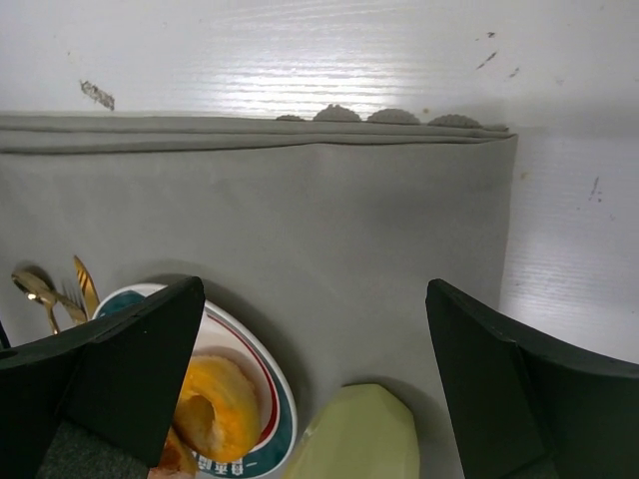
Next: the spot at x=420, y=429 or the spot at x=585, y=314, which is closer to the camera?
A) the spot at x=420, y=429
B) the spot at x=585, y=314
B
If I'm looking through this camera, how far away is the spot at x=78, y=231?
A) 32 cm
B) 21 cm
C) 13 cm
A
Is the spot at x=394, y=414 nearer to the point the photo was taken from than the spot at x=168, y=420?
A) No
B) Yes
A
